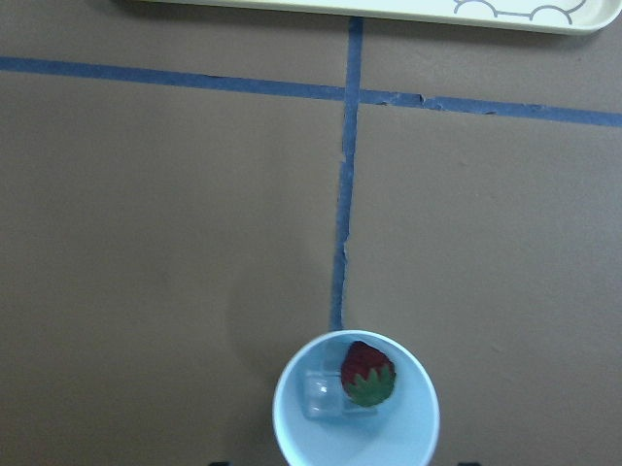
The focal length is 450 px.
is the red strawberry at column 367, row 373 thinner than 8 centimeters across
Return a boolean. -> True
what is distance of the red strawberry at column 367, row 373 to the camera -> 26.0 centimeters
